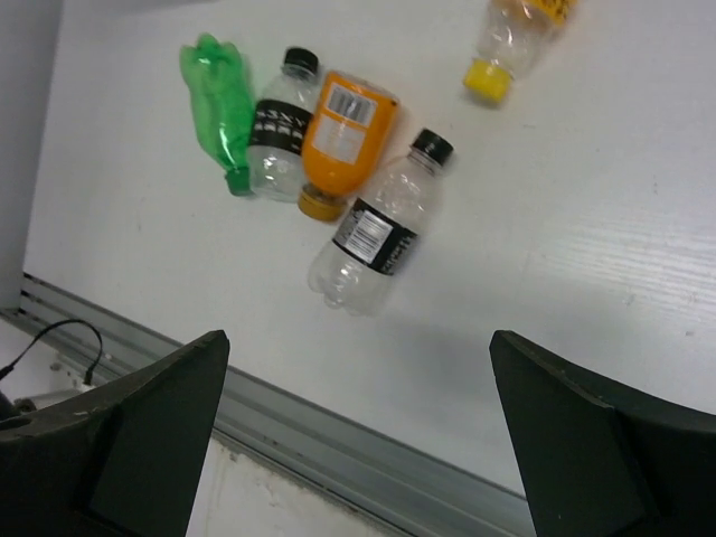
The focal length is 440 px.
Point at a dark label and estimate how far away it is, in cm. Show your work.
Location: (374, 239)
Opposite edges: (344, 220), (404, 258)
Span in pixels = √((404 − 344)² + (258 − 220)²) = 71 px
True span ≈ 5.5 cm
Distance from the camera = focal length × true span / span in pixels = 440 × 5.5 / 71 = 34.1 cm
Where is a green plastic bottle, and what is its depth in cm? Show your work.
Location: (213, 64)
Opposite edges: (205, 34), (243, 195)
Span in pixels = √((243 − 205)² + (195 − 34)²) = 165 px
True span ≈ 16.5 cm
Distance from the camera = focal length × true span / span in pixels = 440 × 16.5 / 165 = 44.0 cm
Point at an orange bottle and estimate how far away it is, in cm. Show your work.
Location: (356, 112)
Opposite edges: (319, 218), (366, 82)
Span in pixels = √((366 − 319)² + (218 − 82)²) = 144 px
True span ≈ 11.6 cm
Distance from the camera = focal length × true span / span in pixels = 440 × 11.6 / 144 = 35.4 cm
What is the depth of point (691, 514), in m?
0.061
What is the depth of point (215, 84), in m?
0.432
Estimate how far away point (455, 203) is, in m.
0.356
